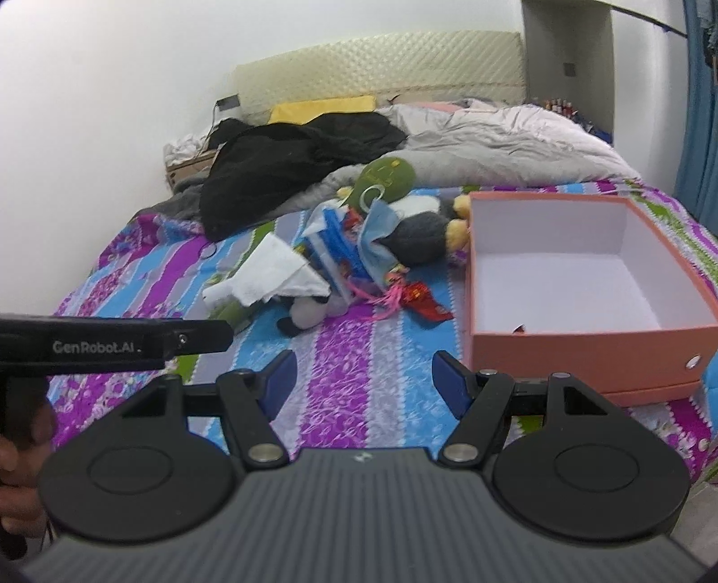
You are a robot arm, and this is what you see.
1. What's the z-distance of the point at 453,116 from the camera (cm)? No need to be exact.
That's 116 cm.
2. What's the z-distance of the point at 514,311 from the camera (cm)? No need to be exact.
That's 45 cm.
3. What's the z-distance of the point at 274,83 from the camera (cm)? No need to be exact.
That's 178 cm.
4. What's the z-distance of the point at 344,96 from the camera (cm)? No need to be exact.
That's 182 cm.
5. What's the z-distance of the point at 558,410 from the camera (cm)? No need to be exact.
That's 6 cm.
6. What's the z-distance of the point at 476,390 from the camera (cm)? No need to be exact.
That's 9 cm.
